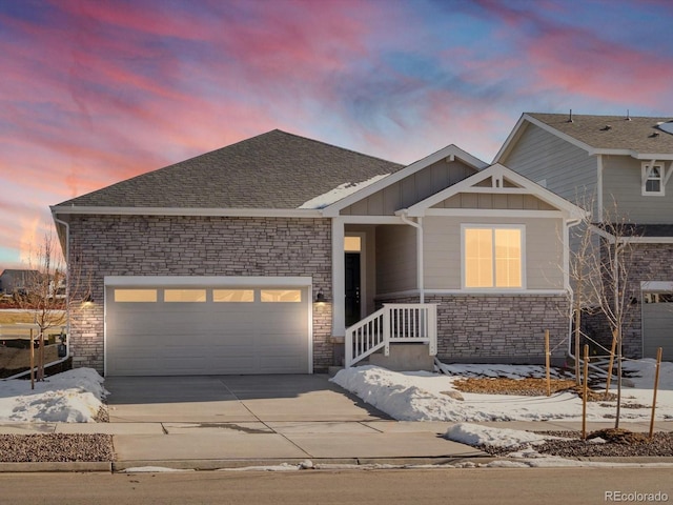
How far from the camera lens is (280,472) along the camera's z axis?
11.0 meters

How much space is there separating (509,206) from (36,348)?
12268mm

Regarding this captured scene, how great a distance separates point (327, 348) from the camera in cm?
2264

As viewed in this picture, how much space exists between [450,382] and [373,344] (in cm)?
269

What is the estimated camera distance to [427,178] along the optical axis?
23.5 metres

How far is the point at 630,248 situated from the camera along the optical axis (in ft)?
81.4

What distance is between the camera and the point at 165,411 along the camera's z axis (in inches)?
646

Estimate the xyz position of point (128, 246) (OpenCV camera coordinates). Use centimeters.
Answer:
(-506, -14, 2200)

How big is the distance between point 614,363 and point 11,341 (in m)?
15.6

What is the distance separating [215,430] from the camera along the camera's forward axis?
14.3 metres

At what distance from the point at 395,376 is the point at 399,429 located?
4.82 meters

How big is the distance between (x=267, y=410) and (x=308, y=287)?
6.24 meters

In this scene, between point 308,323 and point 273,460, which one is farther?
point 308,323

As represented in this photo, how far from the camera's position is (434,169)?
23.6 m

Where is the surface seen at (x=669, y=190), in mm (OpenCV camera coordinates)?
(10345, -1912, 28047)

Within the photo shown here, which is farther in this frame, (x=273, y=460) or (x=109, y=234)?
(x=109, y=234)

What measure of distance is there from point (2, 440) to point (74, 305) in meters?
9.62

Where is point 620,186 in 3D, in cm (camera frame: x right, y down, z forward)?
(872, -201, 2766)

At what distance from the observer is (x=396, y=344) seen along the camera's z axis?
2217 centimetres

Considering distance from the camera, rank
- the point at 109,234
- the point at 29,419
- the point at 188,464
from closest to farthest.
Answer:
the point at 188,464
the point at 29,419
the point at 109,234

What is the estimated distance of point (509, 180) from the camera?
23000mm

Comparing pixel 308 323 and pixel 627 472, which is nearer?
pixel 627 472

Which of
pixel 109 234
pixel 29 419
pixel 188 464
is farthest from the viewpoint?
pixel 109 234
